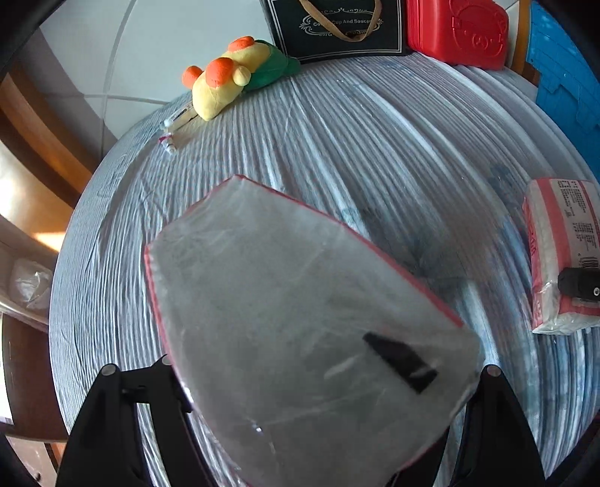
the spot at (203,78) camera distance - 23.9 cm
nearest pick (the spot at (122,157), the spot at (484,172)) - the spot at (484,172)
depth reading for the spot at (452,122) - 21.7 cm
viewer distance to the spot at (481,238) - 15.4 cm
